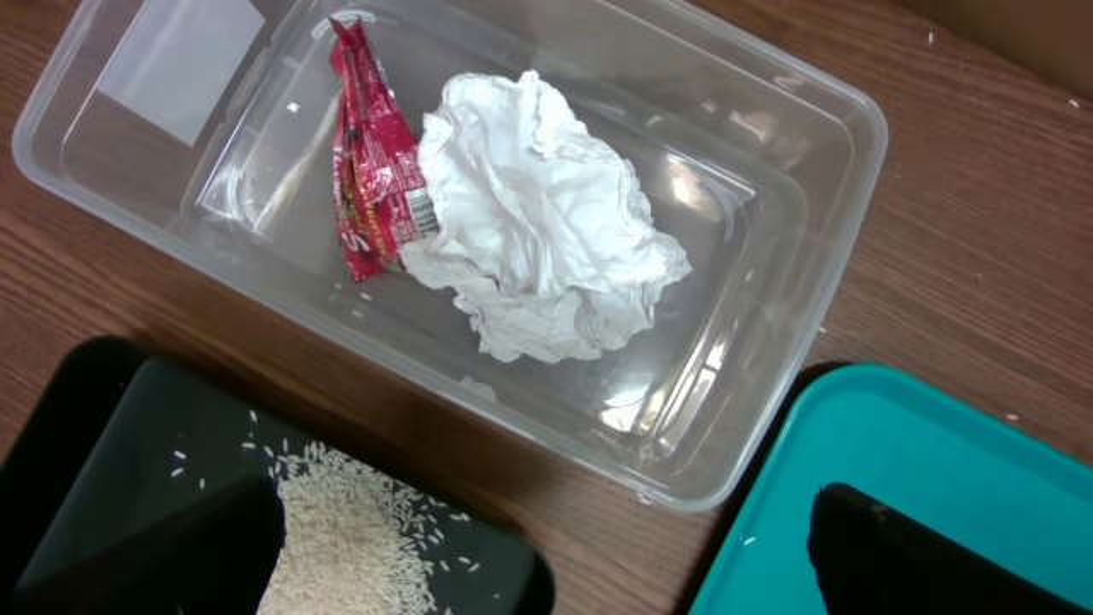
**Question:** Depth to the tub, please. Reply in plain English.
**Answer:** 29.5 cm or so.

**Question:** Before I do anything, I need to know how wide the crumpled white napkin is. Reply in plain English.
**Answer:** 16.4 cm

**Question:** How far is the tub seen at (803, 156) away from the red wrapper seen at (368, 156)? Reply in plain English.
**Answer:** Straight line: 23.4 cm.

